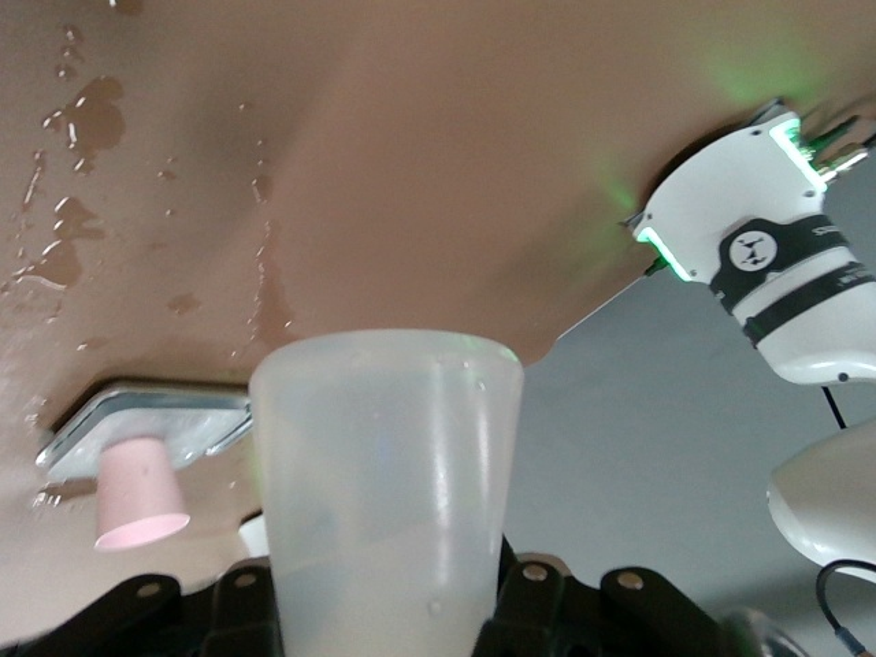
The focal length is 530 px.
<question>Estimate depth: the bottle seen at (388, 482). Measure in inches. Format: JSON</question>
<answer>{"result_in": 4.3}</answer>
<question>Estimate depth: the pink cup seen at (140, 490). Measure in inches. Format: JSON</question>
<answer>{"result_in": 18.5}</answer>
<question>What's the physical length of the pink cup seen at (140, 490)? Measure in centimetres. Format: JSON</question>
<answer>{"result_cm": 9.9}</answer>
